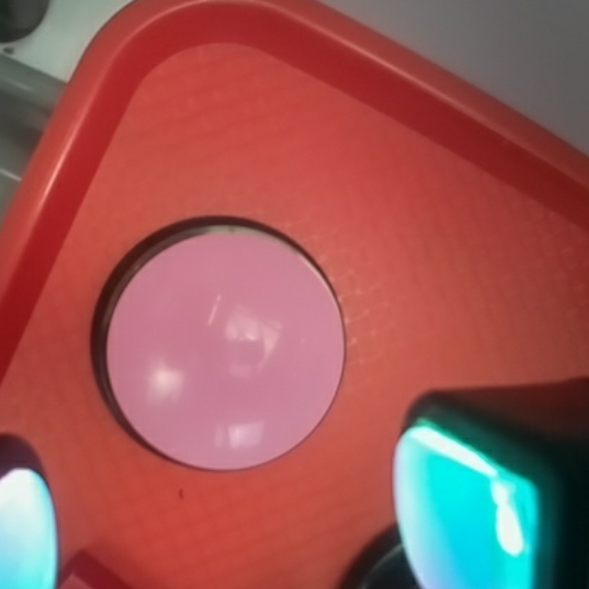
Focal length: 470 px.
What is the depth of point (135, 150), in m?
0.164
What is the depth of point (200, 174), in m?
0.167
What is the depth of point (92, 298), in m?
0.163
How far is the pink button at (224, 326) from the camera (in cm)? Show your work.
Real span ≈ 7.1 cm
Edge pixels: (224, 227), (224, 469)
Span in the image = 469 − 227 = 242 px
Distance = focal length × real span / span in the image = 470 × 7.1 / 242 = 13.8 cm
